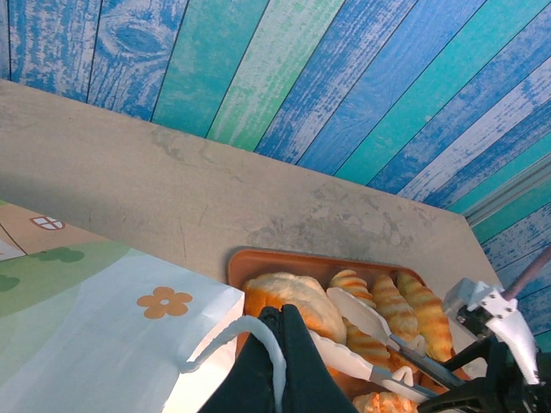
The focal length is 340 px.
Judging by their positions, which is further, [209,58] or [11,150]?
[209,58]

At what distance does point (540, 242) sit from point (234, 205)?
0.727m

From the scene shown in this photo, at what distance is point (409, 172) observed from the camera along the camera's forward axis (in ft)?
2.501

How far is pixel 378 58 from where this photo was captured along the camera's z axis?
0.534 metres

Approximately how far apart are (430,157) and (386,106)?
196 mm

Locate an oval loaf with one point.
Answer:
[288,295]

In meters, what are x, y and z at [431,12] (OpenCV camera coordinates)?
(0.227, -0.281, 0.488)

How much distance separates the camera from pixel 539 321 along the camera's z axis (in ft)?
2.449

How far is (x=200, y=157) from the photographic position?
544 mm

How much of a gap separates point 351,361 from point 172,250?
243mm

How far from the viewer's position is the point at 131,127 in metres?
0.511

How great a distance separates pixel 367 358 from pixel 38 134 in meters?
0.500

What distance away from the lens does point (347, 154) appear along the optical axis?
0.689 m

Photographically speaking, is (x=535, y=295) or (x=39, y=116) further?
(x=535, y=295)

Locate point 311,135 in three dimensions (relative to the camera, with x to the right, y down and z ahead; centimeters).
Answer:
(6.7, -13.2, 63.8)

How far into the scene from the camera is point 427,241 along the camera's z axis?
727 millimetres

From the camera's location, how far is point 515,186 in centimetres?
82.8

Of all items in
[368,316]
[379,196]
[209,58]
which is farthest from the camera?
[379,196]
